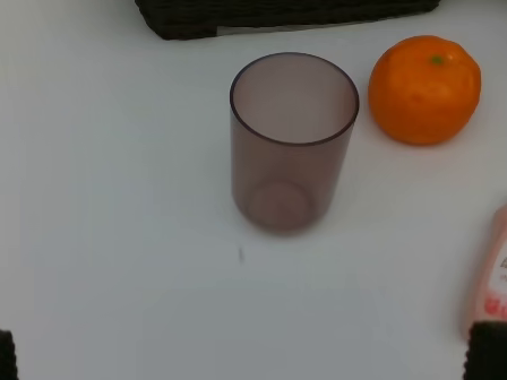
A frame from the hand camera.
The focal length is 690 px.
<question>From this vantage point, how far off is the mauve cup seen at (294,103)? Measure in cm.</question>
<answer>40.2</answer>
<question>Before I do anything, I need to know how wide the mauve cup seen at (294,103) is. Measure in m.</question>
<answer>0.064</answer>
